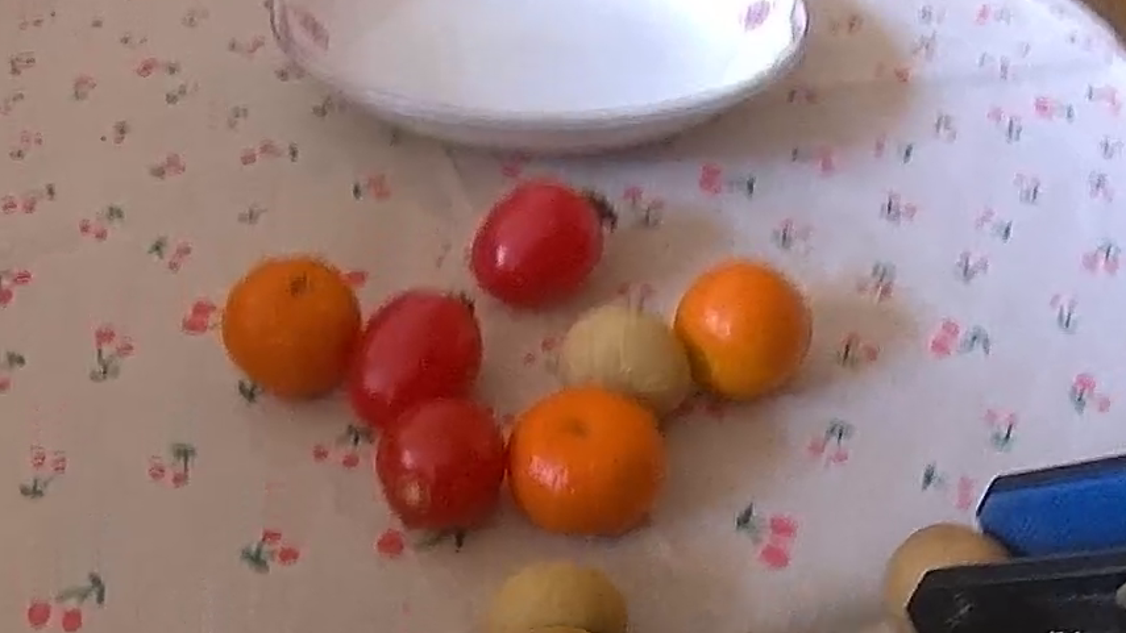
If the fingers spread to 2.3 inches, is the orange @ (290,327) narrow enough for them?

Yes.

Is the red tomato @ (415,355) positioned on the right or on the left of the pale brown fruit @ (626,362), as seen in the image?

Left.

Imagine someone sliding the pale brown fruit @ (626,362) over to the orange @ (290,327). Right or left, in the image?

Left.

